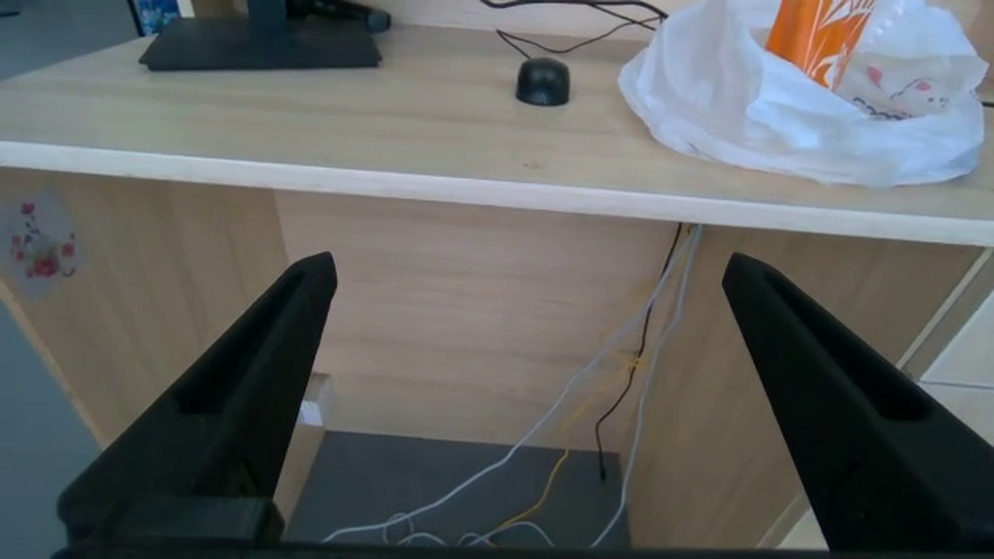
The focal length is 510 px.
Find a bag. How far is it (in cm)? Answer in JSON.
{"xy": [886, 132], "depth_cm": 28.7}
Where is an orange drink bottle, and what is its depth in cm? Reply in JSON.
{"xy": [819, 25], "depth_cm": 35.8}
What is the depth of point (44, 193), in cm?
44.3
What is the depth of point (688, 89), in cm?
36.9
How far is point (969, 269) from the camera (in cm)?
37.1
